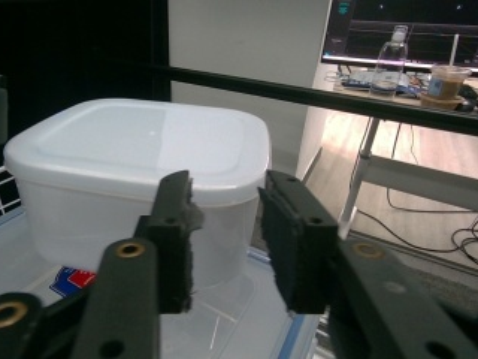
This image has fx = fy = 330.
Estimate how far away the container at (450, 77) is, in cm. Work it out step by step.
Actual size ≈ 9.0 cm
Opposite edges: (446, 99), (452, 67)
Size in pixels = √((452 − 446)² + (99 − 67)²) = 33 px
Distance = focal length × actual size / size in pixels = 330 × 9.0 / 33 = 90.0 cm
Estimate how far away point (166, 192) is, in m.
0.095
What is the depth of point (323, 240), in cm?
7.5
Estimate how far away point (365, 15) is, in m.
1.227
